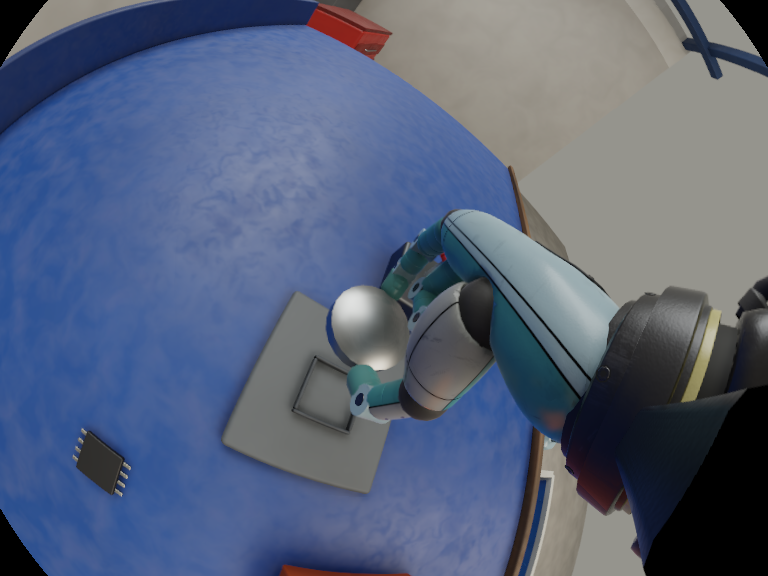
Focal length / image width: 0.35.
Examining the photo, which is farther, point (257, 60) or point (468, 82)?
point (468, 82)

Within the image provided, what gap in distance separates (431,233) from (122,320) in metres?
0.32

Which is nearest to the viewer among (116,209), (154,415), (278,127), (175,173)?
(154,415)

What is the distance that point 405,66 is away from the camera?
6.851ft

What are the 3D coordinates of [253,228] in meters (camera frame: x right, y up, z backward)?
(-0.177, 0.081, -0.327)

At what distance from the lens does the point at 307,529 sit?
0.20 m

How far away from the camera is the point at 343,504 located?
0.24 meters

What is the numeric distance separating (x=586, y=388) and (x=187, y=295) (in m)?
0.34

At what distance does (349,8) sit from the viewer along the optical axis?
1465 mm

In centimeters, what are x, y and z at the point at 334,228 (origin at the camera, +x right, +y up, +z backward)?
(-7.7, 9.3, -40.5)

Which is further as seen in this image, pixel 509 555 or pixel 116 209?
pixel 509 555

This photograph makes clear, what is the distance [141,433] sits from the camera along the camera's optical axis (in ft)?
0.52

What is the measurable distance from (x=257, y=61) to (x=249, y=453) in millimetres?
886

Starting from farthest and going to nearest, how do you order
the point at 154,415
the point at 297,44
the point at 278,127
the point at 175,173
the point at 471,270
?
the point at 297,44
the point at 278,127
the point at 175,173
the point at 154,415
the point at 471,270

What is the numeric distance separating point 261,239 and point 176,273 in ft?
0.40

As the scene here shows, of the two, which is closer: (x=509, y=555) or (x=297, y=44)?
(x=509, y=555)

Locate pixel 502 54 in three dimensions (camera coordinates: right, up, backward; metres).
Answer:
(1.152, 2.270, -1.702)

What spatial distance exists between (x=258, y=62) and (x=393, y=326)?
2.667ft

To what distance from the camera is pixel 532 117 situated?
210.8 centimetres

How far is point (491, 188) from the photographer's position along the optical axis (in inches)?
35.77

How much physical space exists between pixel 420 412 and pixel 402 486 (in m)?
0.27

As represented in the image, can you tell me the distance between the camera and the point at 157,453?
0.16 meters

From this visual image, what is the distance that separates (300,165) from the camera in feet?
1.38
